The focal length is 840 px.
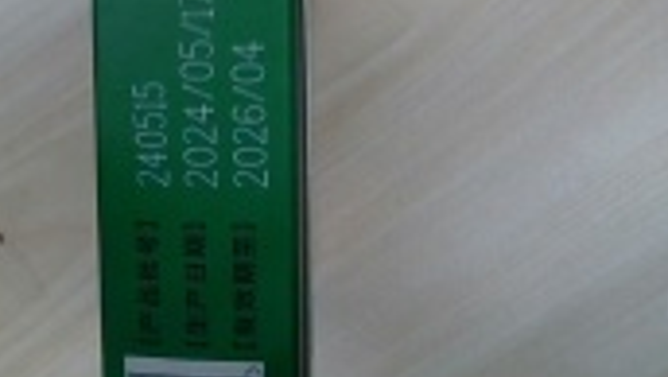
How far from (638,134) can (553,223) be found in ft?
0.11

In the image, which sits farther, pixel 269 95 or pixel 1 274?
pixel 1 274

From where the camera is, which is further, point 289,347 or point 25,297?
point 25,297

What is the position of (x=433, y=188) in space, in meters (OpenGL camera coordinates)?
(0.028, 0.000, -0.255)

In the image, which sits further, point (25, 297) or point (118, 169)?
point (25, 297)

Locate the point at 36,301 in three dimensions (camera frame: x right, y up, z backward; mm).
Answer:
(-93, -36, -256)

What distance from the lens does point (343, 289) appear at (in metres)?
0.26

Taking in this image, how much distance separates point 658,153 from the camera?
0.26m

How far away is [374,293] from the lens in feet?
0.85

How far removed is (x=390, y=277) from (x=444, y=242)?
0.062 ft

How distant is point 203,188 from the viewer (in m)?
0.11

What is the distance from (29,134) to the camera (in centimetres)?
24.7

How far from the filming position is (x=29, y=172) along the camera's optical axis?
0.25 m

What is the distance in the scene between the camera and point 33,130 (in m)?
0.25

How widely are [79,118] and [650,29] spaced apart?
0.545 ft

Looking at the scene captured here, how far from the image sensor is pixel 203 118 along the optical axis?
10.8 centimetres

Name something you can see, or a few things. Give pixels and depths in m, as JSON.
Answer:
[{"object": "green carton", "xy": [203, 227], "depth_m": 0.110}]

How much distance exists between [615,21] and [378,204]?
0.08 meters
